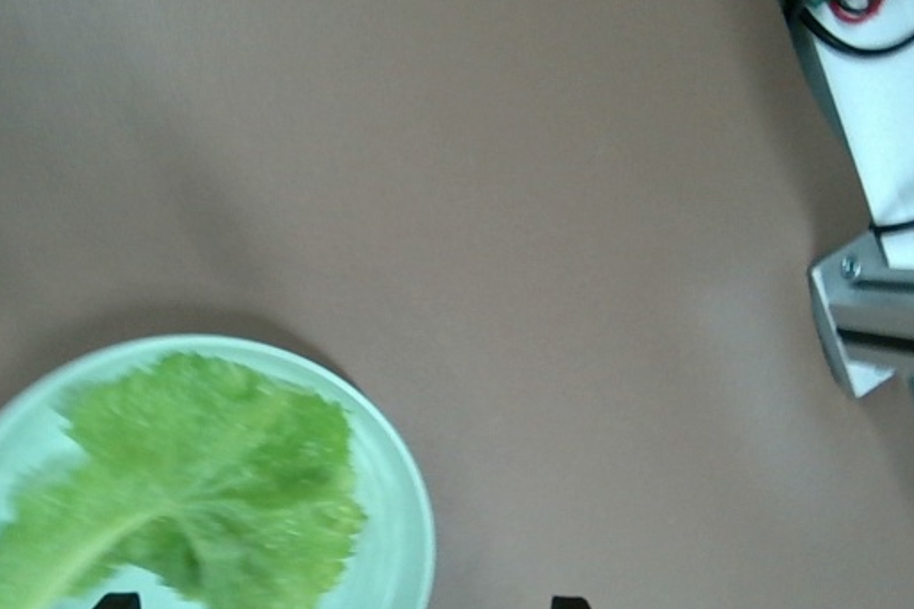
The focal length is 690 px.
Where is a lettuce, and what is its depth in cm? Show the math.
Position in the image: (197, 500)
Edge pixels: (14, 511), (354, 491)
Apparent span = √((354 - 14)² + (511 - 491)²) = 341 px
Physical span ≈ 13.9 cm
Distance = focal length · physical span / apparent span = 690 · 13.9 / 341 = 28.1 cm
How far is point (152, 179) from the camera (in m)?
0.279
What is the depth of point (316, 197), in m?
0.295
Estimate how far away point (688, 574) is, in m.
0.377
